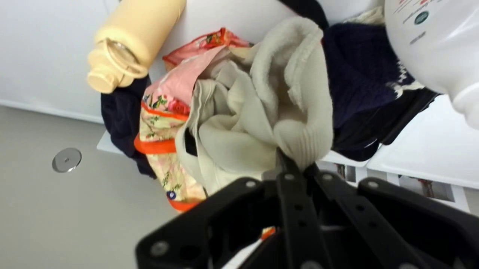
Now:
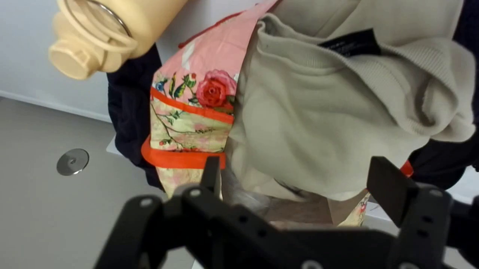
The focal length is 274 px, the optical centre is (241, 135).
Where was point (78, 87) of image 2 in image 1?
[72, 94]
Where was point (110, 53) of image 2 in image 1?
[126, 76]
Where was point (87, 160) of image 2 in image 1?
[79, 158]
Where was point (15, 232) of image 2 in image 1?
[20, 223]
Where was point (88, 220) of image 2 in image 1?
[86, 209]
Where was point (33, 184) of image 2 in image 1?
[32, 181]
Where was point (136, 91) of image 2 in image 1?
[129, 96]
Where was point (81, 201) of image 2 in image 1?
[78, 193]
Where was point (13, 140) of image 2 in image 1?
[7, 143]
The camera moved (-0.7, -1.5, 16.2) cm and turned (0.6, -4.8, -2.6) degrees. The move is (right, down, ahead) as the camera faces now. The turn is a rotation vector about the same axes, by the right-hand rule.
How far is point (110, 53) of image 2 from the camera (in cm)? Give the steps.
Match in image 1: (126, 76)
Lens distortion: small
Without the rotation = (126, 76) rotated by (-0.6, 4.8, 2.6) degrees = (155, 76)
Disparity in x = 155 - 110 = 45 px
Pixels from centre = 155 - 241 = -86 px
Depth = (focal length * move right - pixels from centre * move ahead) / disparity = (274 * (-0.7) - (-86) * 16.2) / 45 = (-191.8 - (-1393.2)) / 45 = 1201.4 / 45 = 26.7 cm
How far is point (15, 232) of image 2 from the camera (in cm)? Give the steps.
Match in image 1: (20, 223)
Lens distortion: small
Without the rotation = (20, 223) rotated by (-0.6, 4.8, 2.6) degrees = (51, 212)
Disparity in x = 51 - 15 = 36 px
Pixels from centre = 51 - 241 = -190 px
Depth = (focal length * move right - pixels from centre * move ahead) / disparity = (274 * (-0.7) - (-190) * 16.2) / 36 = (-191.8 - (-3078)) / 36 = 2886.2 / 36 = 80.2 cm
